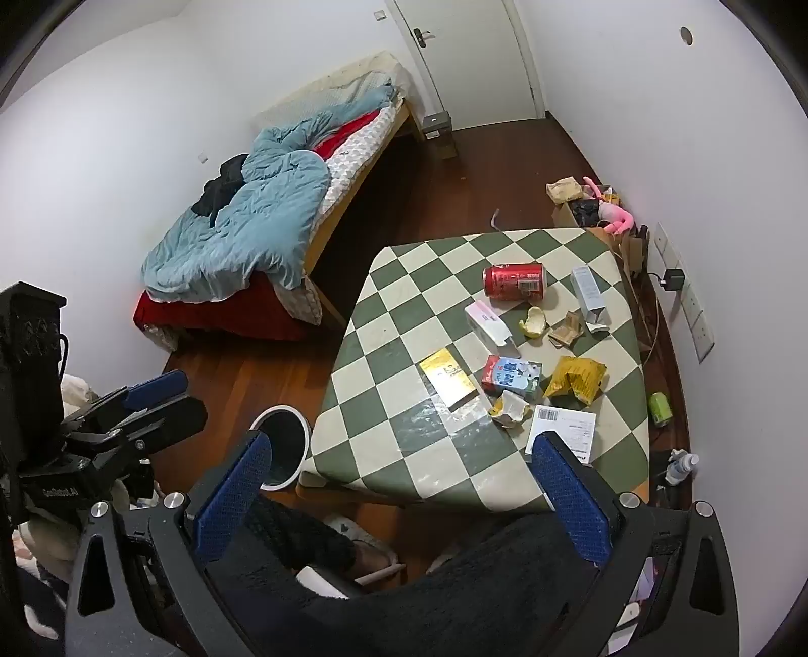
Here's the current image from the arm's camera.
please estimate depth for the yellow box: 50.8cm
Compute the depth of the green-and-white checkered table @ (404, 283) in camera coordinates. 69.2cm
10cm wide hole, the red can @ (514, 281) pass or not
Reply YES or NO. YES
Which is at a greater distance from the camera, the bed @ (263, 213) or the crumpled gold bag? the bed
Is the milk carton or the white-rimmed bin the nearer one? the milk carton
